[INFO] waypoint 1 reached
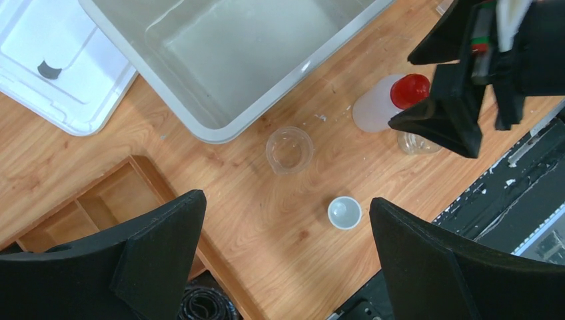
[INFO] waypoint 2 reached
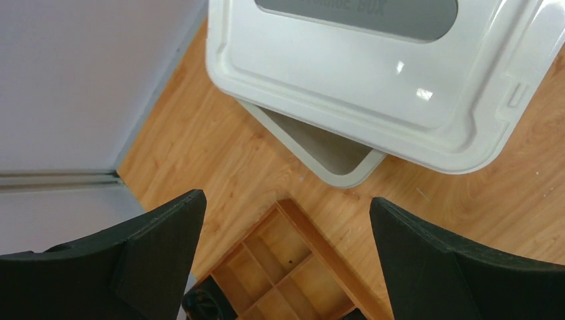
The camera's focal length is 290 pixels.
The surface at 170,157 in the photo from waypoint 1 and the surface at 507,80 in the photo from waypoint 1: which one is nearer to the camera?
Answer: The surface at 507,80 in the photo from waypoint 1
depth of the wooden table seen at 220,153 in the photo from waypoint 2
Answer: 52.1 centimeters
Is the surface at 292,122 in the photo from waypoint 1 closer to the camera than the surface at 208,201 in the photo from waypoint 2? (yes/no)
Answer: Yes
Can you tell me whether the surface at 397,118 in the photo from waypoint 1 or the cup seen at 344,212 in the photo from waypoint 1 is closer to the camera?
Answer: The surface at 397,118 in the photo from waypoint 1
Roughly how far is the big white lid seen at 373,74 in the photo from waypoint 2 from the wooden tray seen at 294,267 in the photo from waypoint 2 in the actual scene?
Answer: 31.9 centimeters
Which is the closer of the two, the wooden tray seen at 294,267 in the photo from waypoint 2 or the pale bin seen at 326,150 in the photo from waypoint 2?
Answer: The pale bin
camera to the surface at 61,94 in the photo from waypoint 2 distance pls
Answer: 48.9 centimeters
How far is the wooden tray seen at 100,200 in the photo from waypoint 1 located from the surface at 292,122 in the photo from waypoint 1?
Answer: 29.2 centimeters
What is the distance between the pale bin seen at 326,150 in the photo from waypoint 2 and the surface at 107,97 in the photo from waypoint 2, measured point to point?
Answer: 46.1 centimeters
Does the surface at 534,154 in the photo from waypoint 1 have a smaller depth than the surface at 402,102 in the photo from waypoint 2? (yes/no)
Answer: No
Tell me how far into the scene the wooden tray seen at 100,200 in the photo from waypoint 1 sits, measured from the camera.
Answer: 39.6 centimeters
